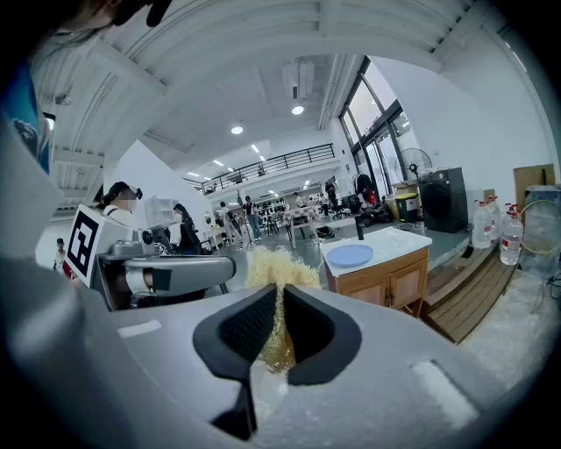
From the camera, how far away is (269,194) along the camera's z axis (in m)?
6.924

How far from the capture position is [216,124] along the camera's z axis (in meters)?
4.826

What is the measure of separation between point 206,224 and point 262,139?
480.5cm

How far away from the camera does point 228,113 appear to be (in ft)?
14.775

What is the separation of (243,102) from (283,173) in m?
3.644

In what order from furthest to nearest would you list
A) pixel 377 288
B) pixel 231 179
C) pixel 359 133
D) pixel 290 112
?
pixel 231 179, pixel 290 112, pixel 359 133, pixel 377 288

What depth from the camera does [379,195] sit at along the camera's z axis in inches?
158.15

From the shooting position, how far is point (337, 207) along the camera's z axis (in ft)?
16.015

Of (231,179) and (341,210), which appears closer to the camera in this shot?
(341,210)

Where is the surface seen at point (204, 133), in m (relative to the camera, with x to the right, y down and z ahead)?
(-3.578, -4.105, 5.107)

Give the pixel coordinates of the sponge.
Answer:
(279, 267)

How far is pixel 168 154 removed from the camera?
525.7 centimetres

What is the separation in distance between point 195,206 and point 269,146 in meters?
4.688

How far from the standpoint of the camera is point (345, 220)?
3.878 m

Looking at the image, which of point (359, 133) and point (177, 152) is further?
point (177, 152)

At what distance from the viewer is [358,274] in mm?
541

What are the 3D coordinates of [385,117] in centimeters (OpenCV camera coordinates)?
(275.8, -270.4, 240.9)

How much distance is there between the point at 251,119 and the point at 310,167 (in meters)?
3.638
